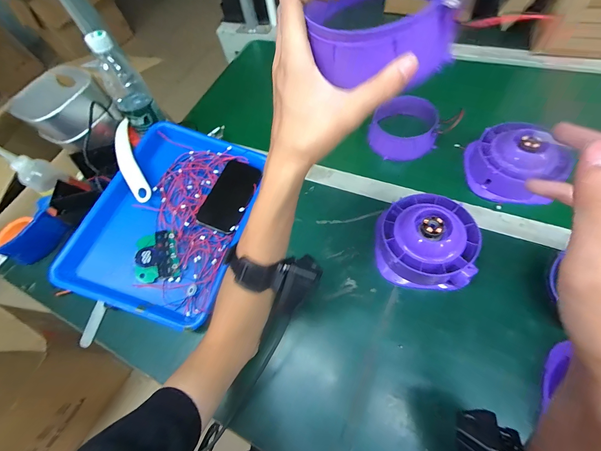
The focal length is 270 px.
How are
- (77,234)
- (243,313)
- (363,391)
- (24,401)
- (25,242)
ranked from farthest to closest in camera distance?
(24,401)
(25,242)
(77,234)
(363,391)
(243,313)

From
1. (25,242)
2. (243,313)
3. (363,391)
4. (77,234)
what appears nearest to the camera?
(243,313)

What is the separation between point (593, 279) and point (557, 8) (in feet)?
2.28

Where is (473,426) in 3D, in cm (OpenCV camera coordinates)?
(14.4, 16.7, 22.5)

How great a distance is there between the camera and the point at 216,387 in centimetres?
29.5

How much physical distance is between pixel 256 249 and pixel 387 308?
22.2 cm

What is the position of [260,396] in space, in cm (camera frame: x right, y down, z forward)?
(-5.2, 22.6, 35.7)

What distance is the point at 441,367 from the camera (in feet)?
1.15

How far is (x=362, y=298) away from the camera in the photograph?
402 millimetres

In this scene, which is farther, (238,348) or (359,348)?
(359,348)

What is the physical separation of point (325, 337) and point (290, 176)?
25.6 cm

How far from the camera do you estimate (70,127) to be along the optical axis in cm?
52.7

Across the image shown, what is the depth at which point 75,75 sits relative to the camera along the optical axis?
573 millimetres

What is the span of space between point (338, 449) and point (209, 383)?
6.93 inches

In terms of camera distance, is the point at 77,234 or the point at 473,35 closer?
the point at 77,234

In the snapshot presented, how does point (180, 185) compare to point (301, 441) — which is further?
point (180, 185)

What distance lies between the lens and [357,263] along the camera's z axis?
0.42 metres

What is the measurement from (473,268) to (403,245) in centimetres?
8.9

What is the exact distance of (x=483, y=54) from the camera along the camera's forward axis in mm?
617

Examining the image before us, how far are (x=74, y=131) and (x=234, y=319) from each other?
0.53m

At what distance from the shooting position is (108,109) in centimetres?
54.4

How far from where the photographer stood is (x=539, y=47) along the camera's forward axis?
568mm

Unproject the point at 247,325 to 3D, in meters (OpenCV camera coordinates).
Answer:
(-0.062, 0.118, 0.320)
